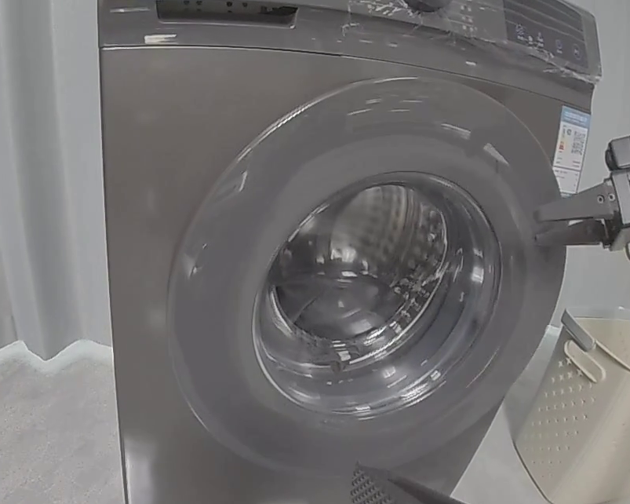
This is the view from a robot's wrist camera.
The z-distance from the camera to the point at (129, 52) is 30.2 cm.
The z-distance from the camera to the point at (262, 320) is 42.3 cm.
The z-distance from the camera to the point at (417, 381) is 57.2 cm.
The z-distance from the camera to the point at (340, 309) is 61.9 cm.
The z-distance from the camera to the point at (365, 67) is 38.2 cm.
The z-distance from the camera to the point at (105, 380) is 89.7 cm.
